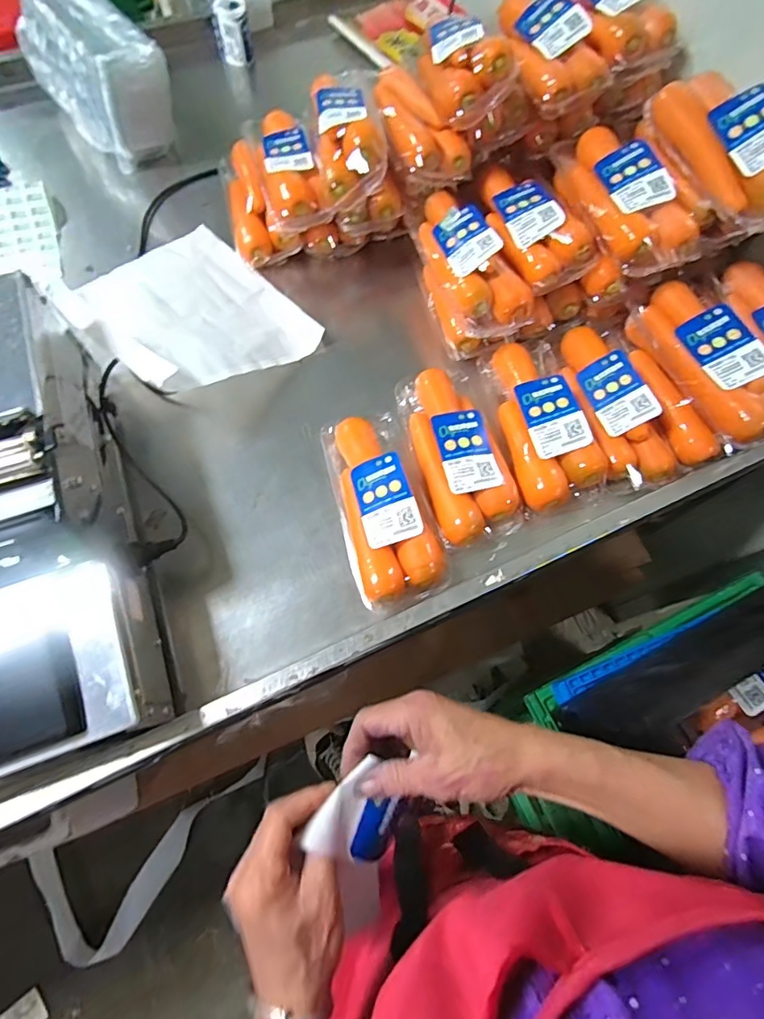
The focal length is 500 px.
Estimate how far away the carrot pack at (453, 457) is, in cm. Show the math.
Opposite edges: (427, 368), (486, 531)
Physical size ≈ 20.0 cm
Apparent size = sqrt((486 - 427)^2 + (531 - 368)^2) = 173 px
Depth = focal length * physical size / apparent size = 500 * 20.0 / 173 = 57.8 cm
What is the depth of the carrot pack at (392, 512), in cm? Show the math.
Opposite edges: (350, 417), (411, 597)
Physical size ≈ 21.0 cm
Apparent size = sqrt((411 - 350)^2 + (597 - 417)^2) = 190 px
Depth = focal length * physical size / apparent size = 500 * 21.0 / 190 = 55.3 cm
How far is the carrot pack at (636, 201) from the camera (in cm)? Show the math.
Opposite edges: (585, 131), (692, 261)
Physical size ≈ 20.2 cm
Apparent size = sqrt((692 - 585)^2 + (261 - 131)^2) = 168 px
Depth = focal length * physical size / apparent size = 500 * 20.2 / 168 = 60.1 cm
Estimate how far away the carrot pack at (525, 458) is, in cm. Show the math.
Opposite edges: (498, 347), (570, 495)
Physical size ≈ 19.4 cm
Apparent size = sqrt((570 - 498)^2 + (495 - 347)^2) = 165 px
Depth = focal length * physical size / apparent size = 500 * 19.4 / 165 = 58.8 cm
